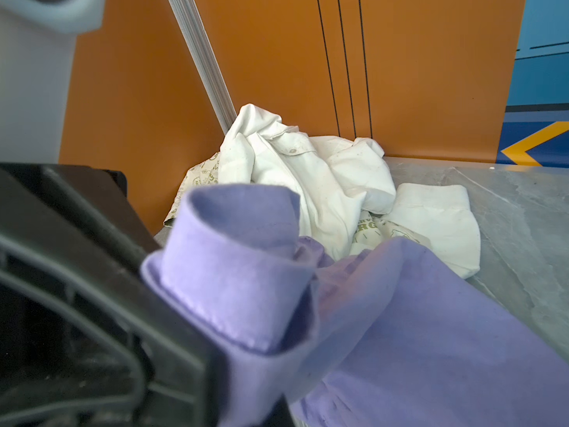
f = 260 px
[request] What's the depth to the spot at (121, 213), in centimetres?
[reply] 6.8cm
[request] Give the depth of the spot at (163, 88) relative to the camera. Answer in centimetres.
[reply] 61.2cm
[request] Measure how much further back the spot at (252, 49) is relative to the spot at (491, 142). Answer in centimetres.
[reply] 11.5cm
[request] Determine whether the spot at (111, 100) or the spot at (507, 88) is closer to the camera.
[reply] the spot at (507, 88)
[request] What distance separates the spot at (175, 158) from the camera, in centimetres?
[reply] 67.8cm
